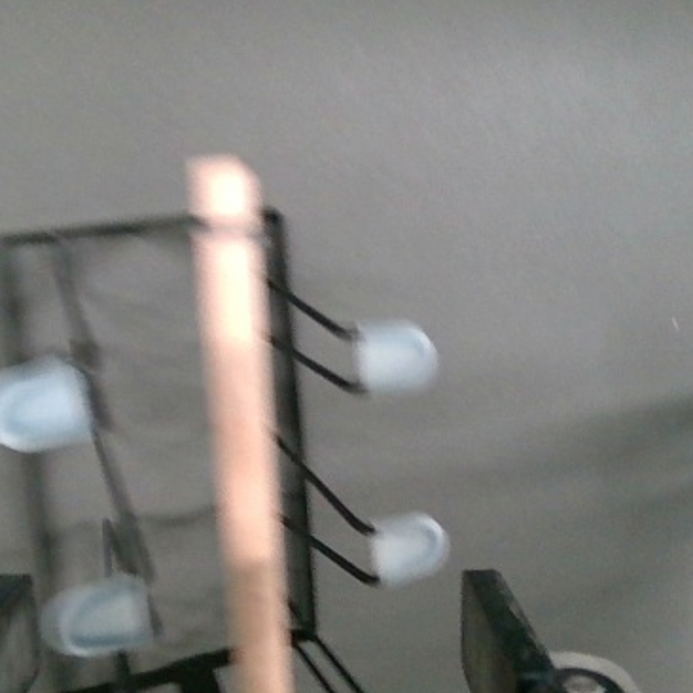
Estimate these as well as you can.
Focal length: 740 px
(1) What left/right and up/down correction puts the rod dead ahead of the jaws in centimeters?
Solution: The lateral and vertical move bringing the gripper in line with the rod is 0.7 cm left and 2.4 cm up.
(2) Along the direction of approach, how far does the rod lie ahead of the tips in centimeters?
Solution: The axial distance from the jaws to the rod is 6.9 cm.
